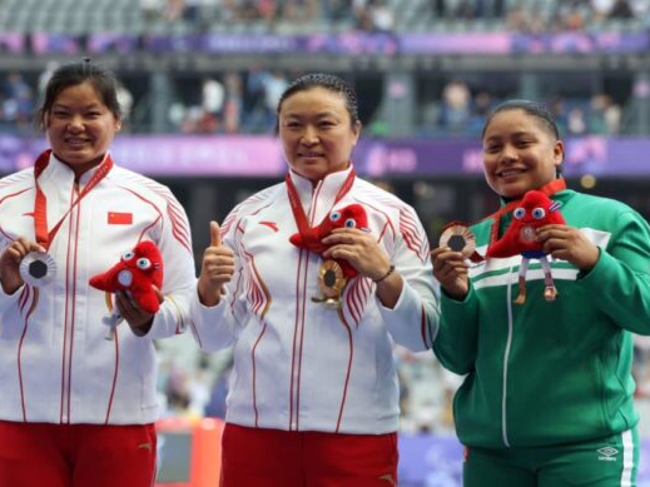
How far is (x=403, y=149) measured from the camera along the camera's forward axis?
48432 millimetres

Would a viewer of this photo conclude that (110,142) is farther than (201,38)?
No

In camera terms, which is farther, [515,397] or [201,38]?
[201,38]

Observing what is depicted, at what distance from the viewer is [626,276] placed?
7.29m

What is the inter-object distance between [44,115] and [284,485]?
55.1 inches

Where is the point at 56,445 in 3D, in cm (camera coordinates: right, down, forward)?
(-79, 60, 785)

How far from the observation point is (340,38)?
166ft

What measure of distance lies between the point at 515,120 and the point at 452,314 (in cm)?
61

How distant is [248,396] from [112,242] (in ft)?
2.13

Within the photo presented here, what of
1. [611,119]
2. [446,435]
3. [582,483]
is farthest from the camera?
[611,119]

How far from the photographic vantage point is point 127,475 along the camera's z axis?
779 centimetres

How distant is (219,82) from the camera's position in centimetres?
5267

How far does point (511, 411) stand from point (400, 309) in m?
0.43

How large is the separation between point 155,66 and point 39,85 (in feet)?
7.99

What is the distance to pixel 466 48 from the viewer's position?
51.3 metres

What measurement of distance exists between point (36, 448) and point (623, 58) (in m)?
43.3

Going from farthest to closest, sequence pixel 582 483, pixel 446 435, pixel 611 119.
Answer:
pixel 611 119
pixel 446 435
pixel 582 483

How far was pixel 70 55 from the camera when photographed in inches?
2062

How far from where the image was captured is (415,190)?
55.0 meters

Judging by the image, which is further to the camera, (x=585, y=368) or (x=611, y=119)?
(x=611, y=119)

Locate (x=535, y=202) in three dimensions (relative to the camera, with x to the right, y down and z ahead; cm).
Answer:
(59, -11, 738)

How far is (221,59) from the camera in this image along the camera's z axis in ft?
172

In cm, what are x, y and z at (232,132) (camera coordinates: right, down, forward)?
(-173, -208, 4948)
